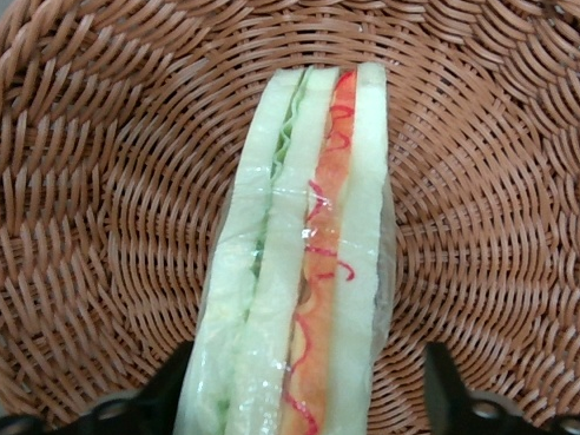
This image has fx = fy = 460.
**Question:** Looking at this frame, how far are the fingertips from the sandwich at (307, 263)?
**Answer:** 1.9 inches

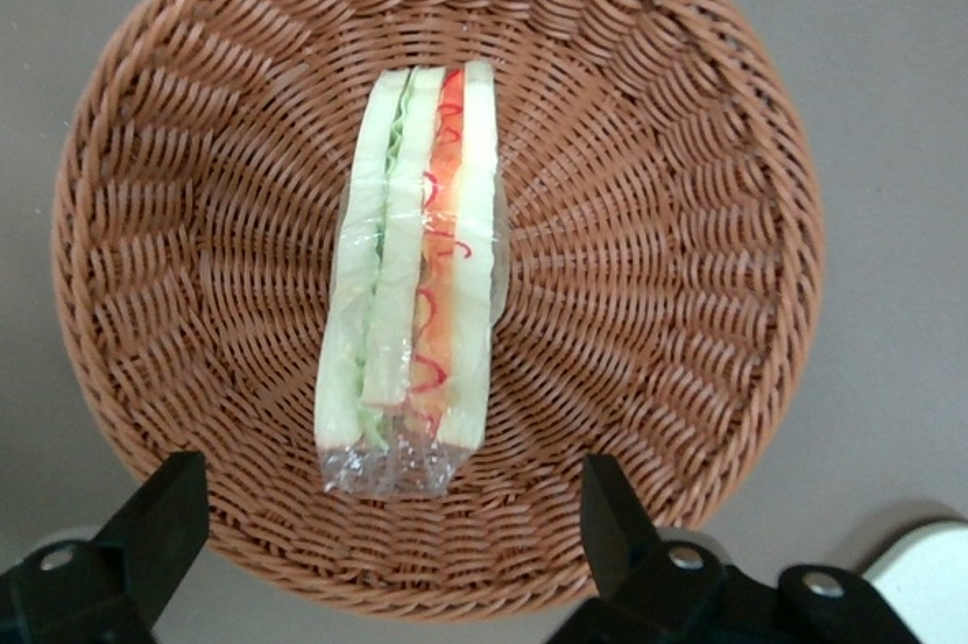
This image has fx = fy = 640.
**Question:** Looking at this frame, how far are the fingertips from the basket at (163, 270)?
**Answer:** 6.5 inches

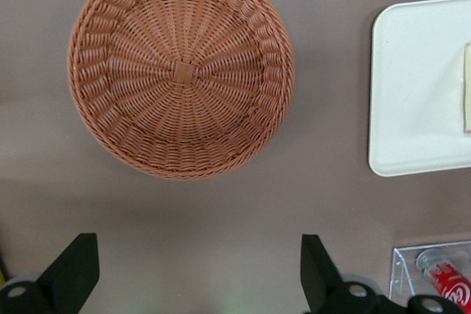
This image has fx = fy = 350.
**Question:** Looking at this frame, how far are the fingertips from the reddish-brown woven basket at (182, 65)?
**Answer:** 13.9 inches

